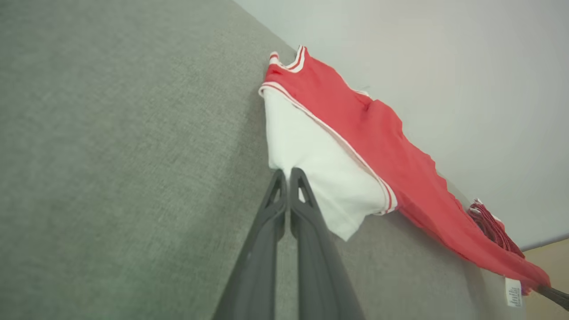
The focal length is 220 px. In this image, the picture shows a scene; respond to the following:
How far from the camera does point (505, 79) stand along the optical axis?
0.515 meters

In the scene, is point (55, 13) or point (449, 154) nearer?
point (55, 13)

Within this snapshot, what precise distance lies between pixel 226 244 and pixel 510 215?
125.2 cm

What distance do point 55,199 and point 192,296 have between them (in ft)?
0.265

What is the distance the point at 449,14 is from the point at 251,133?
558 mm

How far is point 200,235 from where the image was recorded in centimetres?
12.5

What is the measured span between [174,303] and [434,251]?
0.310 metres

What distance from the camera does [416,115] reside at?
614 millimetres

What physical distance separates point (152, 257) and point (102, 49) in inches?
5.54

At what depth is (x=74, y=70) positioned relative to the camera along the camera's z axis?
0.399 ft

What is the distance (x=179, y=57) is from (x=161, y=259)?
0.510ft

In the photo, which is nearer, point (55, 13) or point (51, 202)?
point (51, 202)

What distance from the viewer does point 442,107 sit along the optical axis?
58.7 centimetres

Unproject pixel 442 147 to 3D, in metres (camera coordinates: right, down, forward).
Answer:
(0.507, -0.068, 0.677)

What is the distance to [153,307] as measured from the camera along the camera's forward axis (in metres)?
0.100

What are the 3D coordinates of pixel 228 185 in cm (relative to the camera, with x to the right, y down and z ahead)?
(-3.9, 1.1, 14.7)

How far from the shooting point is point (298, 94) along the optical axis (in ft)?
0.763

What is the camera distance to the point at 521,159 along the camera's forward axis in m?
0.674

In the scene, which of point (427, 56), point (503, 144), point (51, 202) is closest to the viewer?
point (51, 202)

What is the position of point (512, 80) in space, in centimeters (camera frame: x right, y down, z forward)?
(58.2, -22.7, 51.5)

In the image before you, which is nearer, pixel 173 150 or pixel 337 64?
pixel 173 150

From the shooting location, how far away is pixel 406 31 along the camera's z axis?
1.560ft

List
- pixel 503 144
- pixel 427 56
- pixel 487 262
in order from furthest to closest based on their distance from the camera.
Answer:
pixel 503 144 → pixel 427 56 → pixel 487 262
